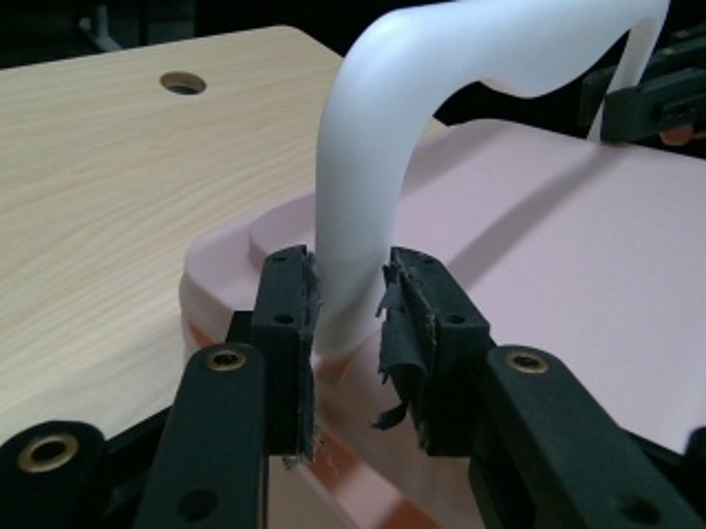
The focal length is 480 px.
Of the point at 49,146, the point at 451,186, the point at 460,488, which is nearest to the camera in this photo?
the point at 460,488

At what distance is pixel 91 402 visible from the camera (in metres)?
0.256

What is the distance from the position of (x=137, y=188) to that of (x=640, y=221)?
0.344 m

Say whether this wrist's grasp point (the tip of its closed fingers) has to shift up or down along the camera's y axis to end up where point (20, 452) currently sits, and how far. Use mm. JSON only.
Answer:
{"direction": "down", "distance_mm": 17}

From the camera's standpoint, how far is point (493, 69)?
98 mm

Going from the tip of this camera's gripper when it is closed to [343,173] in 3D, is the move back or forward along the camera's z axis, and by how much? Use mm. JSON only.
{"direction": "back", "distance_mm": 24}

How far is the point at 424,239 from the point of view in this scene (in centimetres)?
17.1

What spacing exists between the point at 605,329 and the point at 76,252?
32.0cm

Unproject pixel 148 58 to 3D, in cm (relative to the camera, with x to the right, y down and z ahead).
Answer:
(-23.2, -23.5, 52.0)

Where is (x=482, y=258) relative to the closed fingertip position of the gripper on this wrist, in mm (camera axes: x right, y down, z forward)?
(44, -8, 53)

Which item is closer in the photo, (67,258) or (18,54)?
(67,258)

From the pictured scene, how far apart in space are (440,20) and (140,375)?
0.859 feet

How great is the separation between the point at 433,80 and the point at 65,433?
0.267ft

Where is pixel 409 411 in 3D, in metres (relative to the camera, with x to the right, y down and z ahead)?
(0.010, 0.026, 0.086)

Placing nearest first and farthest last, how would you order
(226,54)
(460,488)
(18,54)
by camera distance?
(460,488) < (226,54) < (18,54)

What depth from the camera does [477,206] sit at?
0.622 feet

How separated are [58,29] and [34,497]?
2.062 metres

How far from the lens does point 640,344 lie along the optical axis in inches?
5.17

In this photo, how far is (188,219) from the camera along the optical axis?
1.227 feet

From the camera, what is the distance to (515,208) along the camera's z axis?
0.190 meters

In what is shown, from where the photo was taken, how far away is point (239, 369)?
6.8 centimetres

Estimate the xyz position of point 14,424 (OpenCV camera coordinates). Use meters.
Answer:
(-0.180, 0.085, 0.236)

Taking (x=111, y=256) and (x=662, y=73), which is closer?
(x=662, y=73)

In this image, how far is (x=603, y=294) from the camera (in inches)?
6.07

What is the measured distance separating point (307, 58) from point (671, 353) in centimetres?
60.5

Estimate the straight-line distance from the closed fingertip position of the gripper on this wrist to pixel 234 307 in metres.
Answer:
0.047

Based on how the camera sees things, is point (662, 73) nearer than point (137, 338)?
Yes
